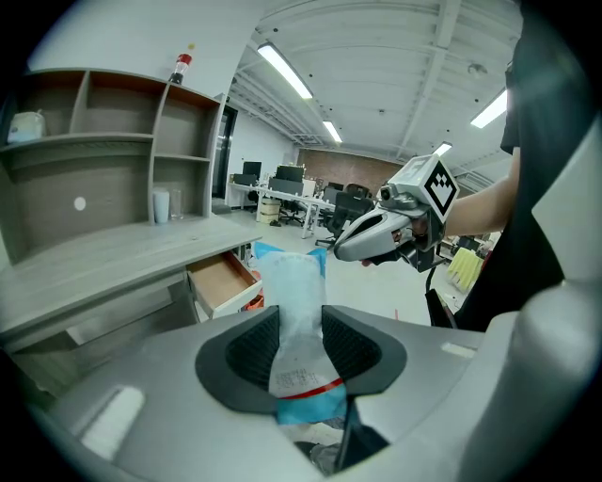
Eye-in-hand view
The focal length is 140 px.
Q1. So how far away from us is the surface at (426, 249) in this picture? Tell me briefly.
A1. Around 0.16 meters.

Q2. Depth estimate for the surface at (351, 127), please. Tell me briefly.
A2. About 3.18 meters from the camera.

Q3. How much further from the camera does the surface at (328, 156) appear to be than the small blue-and-white packet seen at (293, 292)? Tell me briefly.
A3. Roughly 4.52 meters farther from the camera.

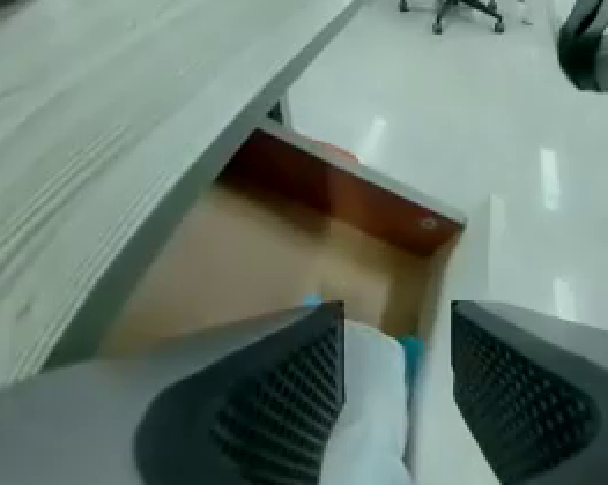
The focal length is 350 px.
Q4. So how far away from us is the open brown wooden drawer seen at (285, 245) in this picture? Tell me briefly.
A4. Around 0.25 meters.

Q5. Depth estimate for the surface at (236, 121), please. Tell me briefly.
A5. About 0.11 meters from the camera.

Q6. How much further from the camera does the surface at (317, 107) appear to be than the surface at (112, 211)? Tell me briefly.
A6. Roughly 1.22 meters farther from the camera.

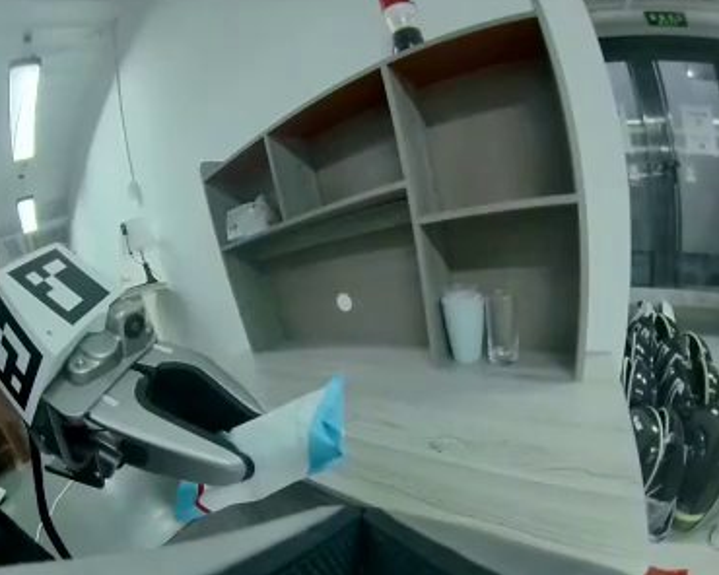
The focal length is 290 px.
Q7. So how far away from us is the packet seen at (284, 430) in this picture? Tell me briefly.
A7. Around 0.15 meters.

Q8. Depth estimate for the surface at (605, 216), please. Tell me briefly.
A8. About 0.43 meters from the camera.

